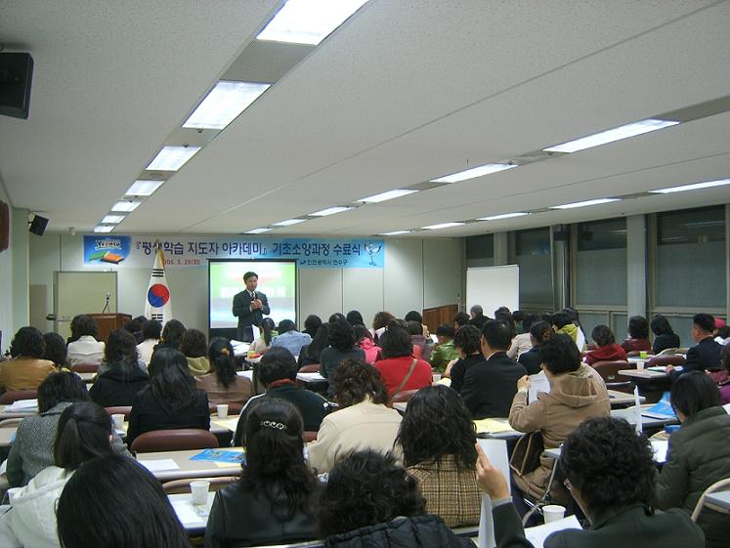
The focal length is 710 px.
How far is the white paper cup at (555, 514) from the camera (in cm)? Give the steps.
Endpoints: (542, 511), (565, 511)
Physical size ≈ 8.0 cm
Size in the image = 565 - 542 = 23 px
Distance from the camera = focal length * physical size / size in the image = 710 * 8.0 / 23 = 247.0 cm
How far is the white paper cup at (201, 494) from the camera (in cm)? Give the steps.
Endpoints: (198, 479), (198, 505)
Physical size ≈ 10.6 cm
Size in the image = 505 - 479 = 26 px
Distance from the camera = focal length * physical size / size in the image = 710 * 10.6 / 26 = 289.5 cm
